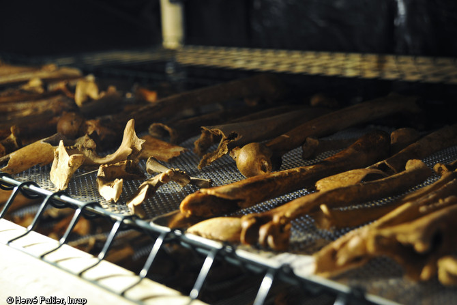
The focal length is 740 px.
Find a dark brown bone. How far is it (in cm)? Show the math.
Position in the image: (284, 179)
Edge pixels: (182, 211), (389, 144)
Apparent size = sqrt((389 - 182)^2 + (211 - 144)^2) = 218 px
Physical size: about 25.0 cm
Distance from the camera = focal length * physical size / apparent size = 740 * 25.0 / 218 = 84.9 cm
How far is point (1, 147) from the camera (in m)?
1.061
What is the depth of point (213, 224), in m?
0.784
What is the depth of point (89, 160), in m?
1.001
